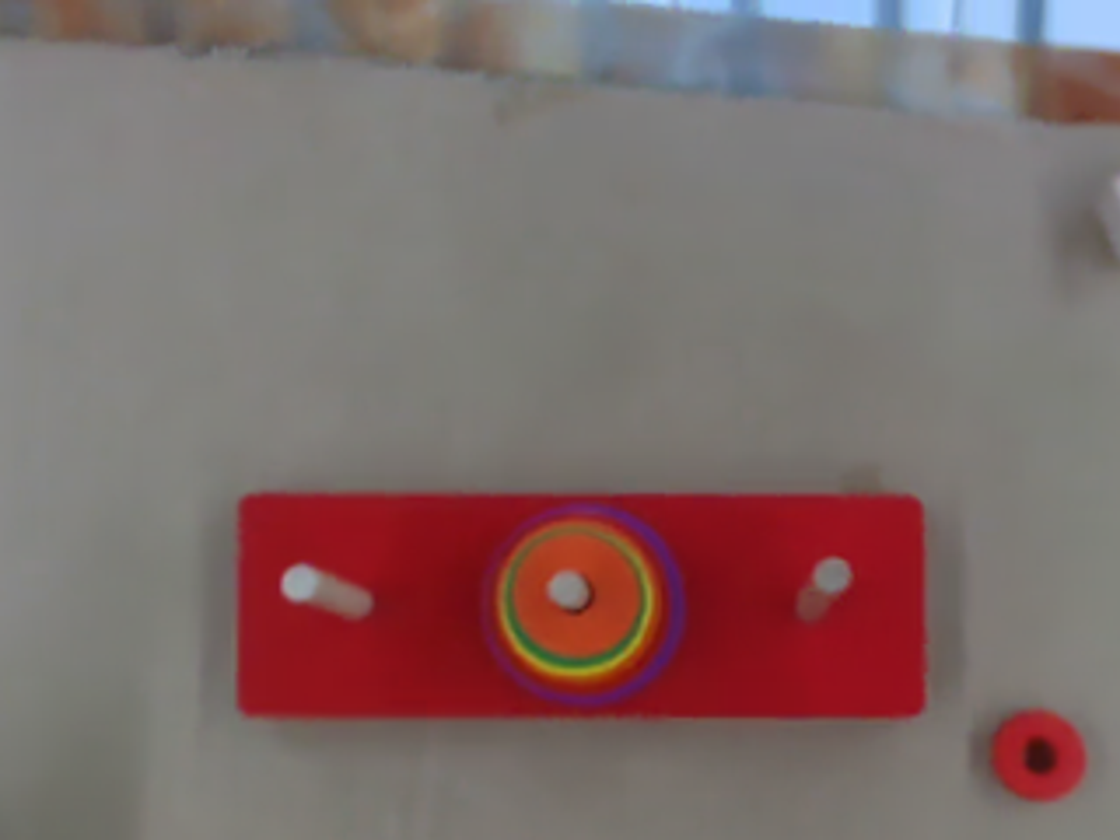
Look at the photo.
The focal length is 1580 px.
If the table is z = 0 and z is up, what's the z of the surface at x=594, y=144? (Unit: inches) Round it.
0
